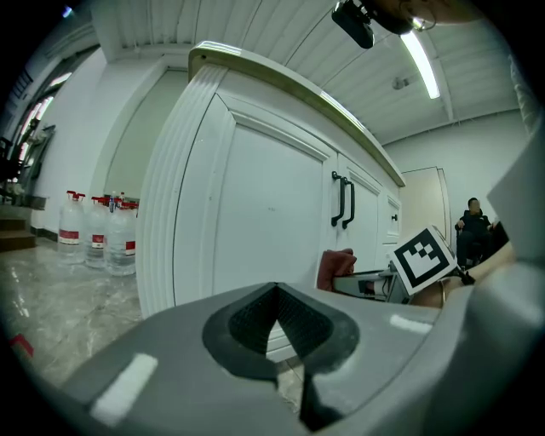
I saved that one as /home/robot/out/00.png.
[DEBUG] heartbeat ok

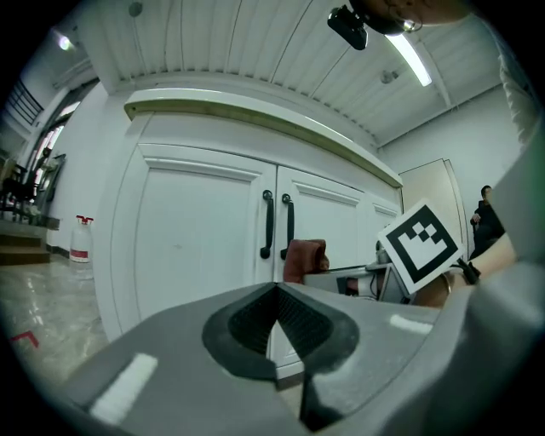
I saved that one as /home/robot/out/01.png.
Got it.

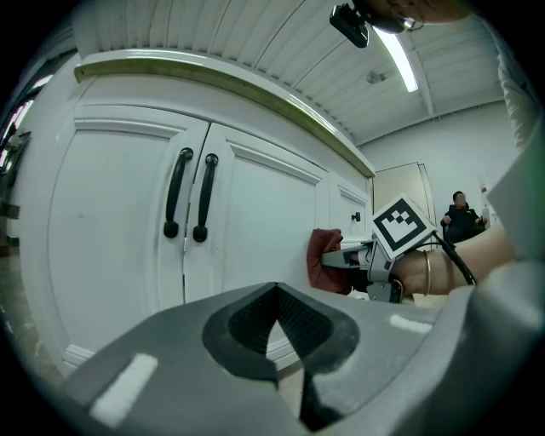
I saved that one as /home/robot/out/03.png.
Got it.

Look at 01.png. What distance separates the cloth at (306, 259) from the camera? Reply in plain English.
The depth at the cloth at (306, 259) is 17.5 centimeters.
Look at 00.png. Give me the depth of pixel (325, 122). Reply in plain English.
Pixel (325, 122) is at a depth of 26.7 centimeters.
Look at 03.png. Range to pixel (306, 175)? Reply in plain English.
Pixel (306, 175) has a depth from the camera of 27.0 centimeters.
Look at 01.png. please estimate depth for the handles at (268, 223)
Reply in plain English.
From the lens, the handles at (268, 223) are about 20.8 centimeters away.
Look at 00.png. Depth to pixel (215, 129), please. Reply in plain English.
Along the camera's viewing axis, pixel (215, 129) is 15.5 centimeters out.
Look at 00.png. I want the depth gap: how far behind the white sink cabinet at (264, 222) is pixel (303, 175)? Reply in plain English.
Behind the white sink cabinet at (264, 222), at a greater camera distance, sits pixel (303, 175), by 4.0 centimeters.
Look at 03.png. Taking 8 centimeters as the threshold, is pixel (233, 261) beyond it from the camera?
Yes.
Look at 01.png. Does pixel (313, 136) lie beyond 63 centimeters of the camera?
No.
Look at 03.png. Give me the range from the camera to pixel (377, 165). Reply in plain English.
The camera is separated from pixel (377, 165) by 213.3 centimeters.
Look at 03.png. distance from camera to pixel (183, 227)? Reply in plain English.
Pixel (183, 227) is at a depth of 14.5 centimeters.
